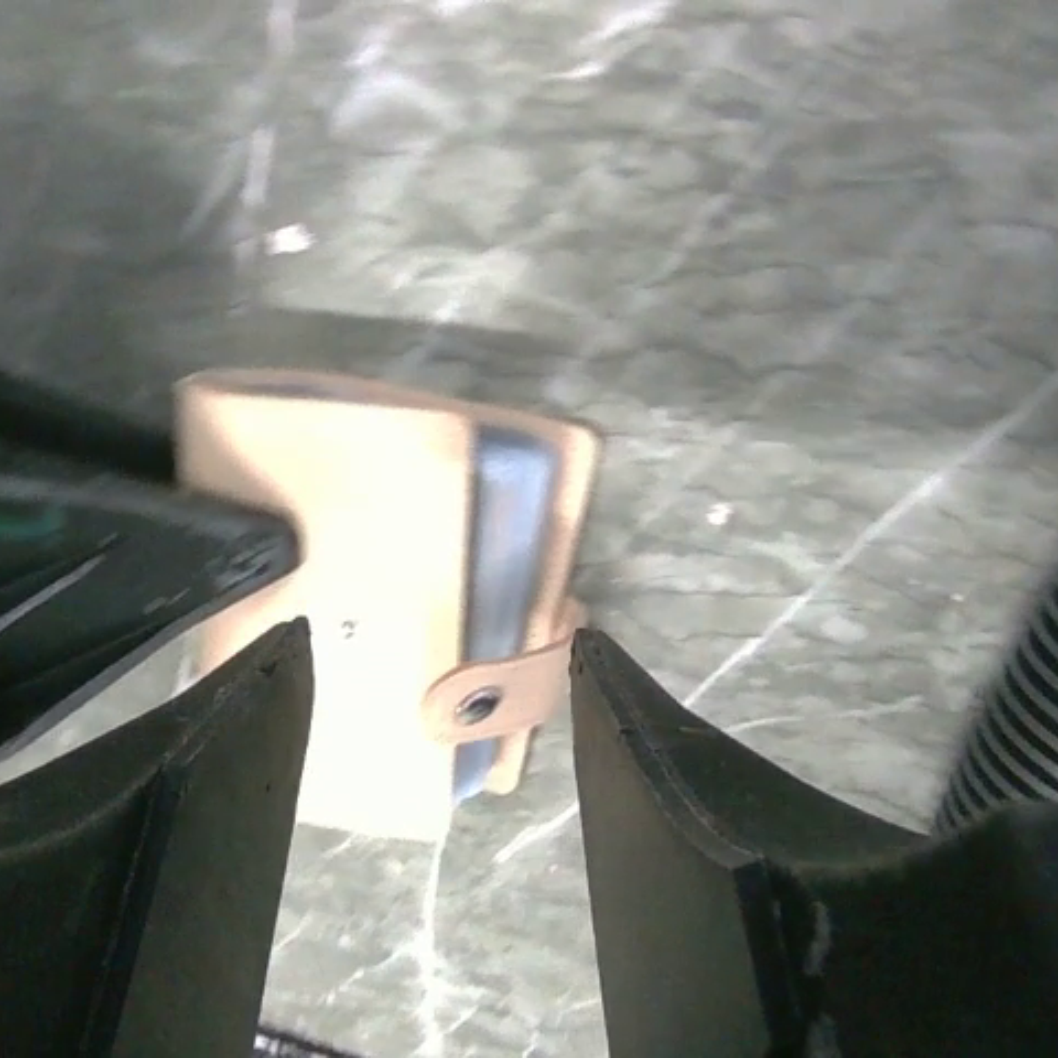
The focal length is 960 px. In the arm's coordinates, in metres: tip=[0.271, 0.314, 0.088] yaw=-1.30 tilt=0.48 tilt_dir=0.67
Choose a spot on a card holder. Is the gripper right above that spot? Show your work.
Card holder: pixel (400, 472)
Spot straight below the gripper: (499, 507)
Gap right in the image ≈ -0.019 m
Gap up in the image ≈ 0.009 m
Image right, in the arm's axes = (cos(yaw), sin(yaw)) = (cos(-1.30), sin(-1.30)) = (0.267, -0.964)
Image up, in the arm's axes = (-sin(yaw), cos(yaw)) = (0.964, 0.267)
Move = gap right × image right + gap up × image up = -0.019 × (0.267, -0.964) + 0.009 × (0.964, 0.267) = (0.004, 0.021) m
Target = tip + move = (0.271, 0.314) + (0.004, 0.021) = (0.275, 0.335) m
Length of the move = √(0.004² + 0.021²) = 0.021 m
Lined up (within 0.02 m)? 0.021 ≥ 0.02, so no
